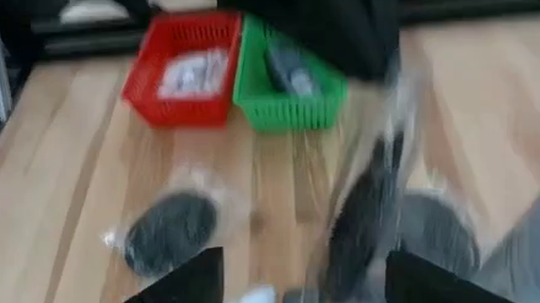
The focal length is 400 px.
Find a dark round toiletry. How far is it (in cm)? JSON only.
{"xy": [172, 231], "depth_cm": 37.5}
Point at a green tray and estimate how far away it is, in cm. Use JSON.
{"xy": [279, 112], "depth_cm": 40.9}
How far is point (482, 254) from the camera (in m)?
0.332
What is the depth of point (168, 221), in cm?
38.1
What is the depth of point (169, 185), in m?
0.416
